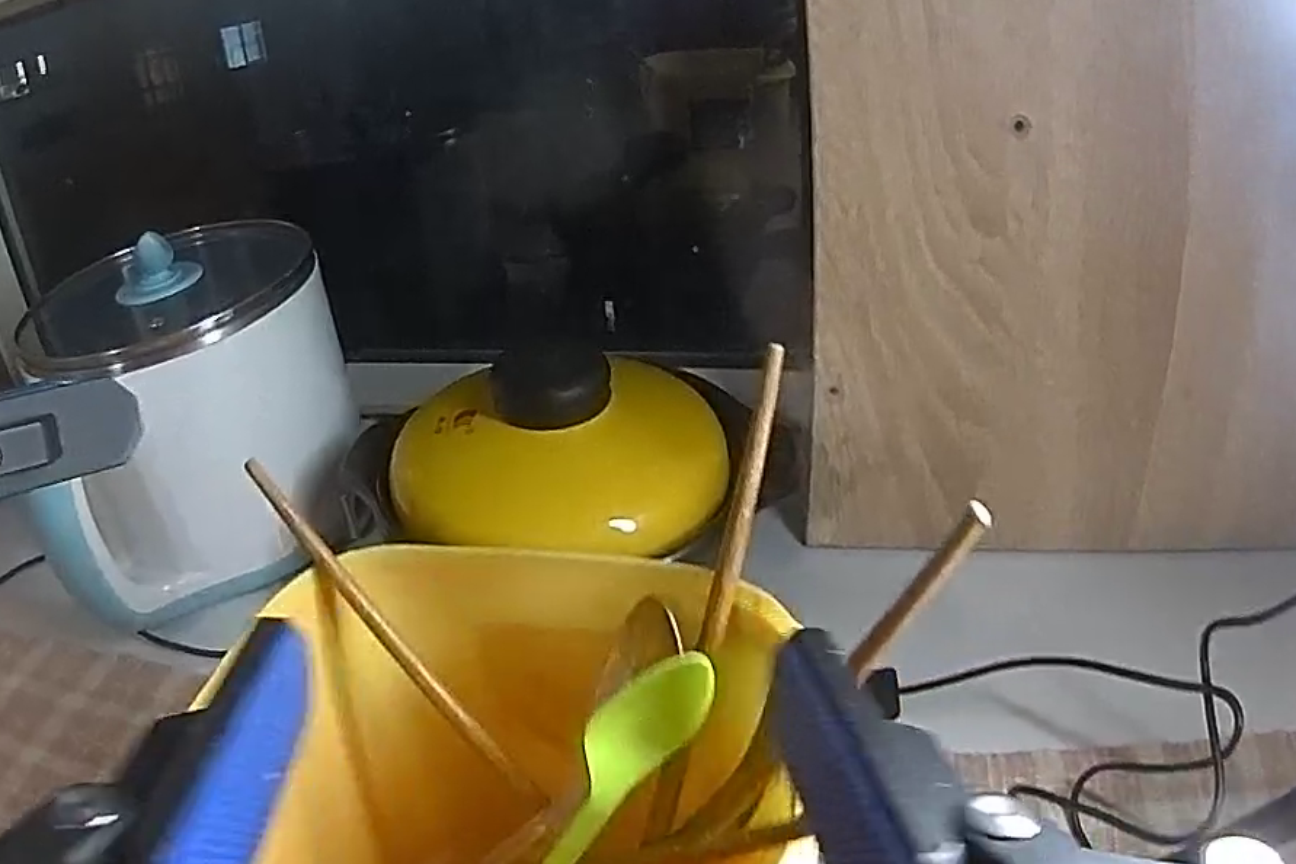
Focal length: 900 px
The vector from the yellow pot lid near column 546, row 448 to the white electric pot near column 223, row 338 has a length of 6 in.
